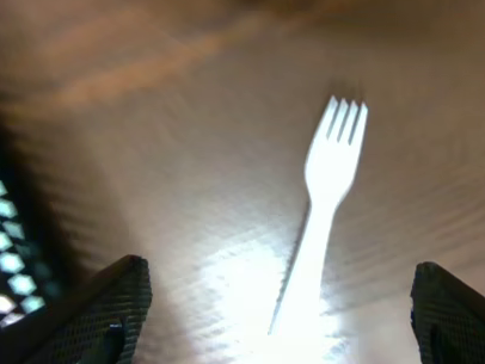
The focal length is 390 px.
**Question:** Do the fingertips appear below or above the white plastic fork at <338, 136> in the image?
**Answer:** below

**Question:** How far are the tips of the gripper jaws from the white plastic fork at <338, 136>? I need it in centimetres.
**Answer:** 12.6

